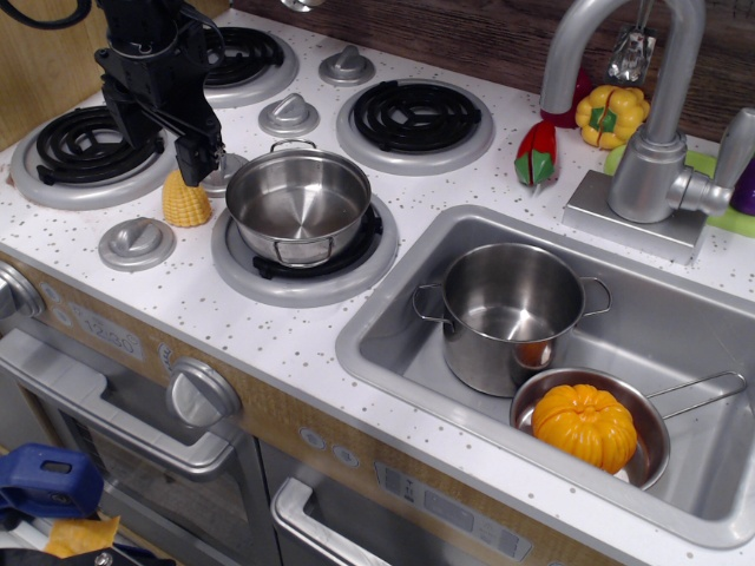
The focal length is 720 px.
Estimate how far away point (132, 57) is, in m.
0.402
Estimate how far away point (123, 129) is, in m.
0.492
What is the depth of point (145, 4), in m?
0.380
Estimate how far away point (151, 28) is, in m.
0.394
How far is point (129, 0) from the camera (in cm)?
37.9
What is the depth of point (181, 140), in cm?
44.9
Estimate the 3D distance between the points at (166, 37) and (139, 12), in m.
0.026
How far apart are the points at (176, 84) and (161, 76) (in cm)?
1.7
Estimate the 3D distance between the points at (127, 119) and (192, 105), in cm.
6.8
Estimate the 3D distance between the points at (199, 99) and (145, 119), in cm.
7.4
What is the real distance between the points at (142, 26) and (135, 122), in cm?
11.1
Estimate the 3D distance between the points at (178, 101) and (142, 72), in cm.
3.1
